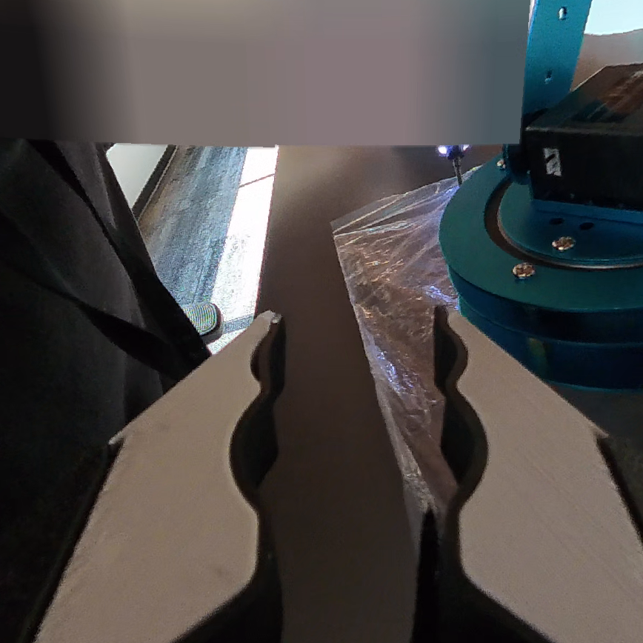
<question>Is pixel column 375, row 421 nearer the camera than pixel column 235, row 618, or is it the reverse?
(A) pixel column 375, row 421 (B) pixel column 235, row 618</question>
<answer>(B) pixel column 235, row 618</answer>
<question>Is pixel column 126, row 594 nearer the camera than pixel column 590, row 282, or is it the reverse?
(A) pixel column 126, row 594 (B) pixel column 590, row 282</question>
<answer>(A) pixel column 126, row 594</answer>
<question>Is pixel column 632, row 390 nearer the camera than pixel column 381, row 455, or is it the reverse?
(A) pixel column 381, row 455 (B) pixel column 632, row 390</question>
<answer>(B) pixel column 632, row 390</answer>
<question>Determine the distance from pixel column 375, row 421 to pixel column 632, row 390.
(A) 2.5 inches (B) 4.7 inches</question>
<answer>(B) 4.7 inches</answer>
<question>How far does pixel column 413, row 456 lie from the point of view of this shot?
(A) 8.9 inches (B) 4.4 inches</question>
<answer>(A) 8.9 inches</answer>
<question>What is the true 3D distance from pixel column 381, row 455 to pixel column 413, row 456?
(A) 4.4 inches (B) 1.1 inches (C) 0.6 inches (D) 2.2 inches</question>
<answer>(C) 0.6 inches</answer>
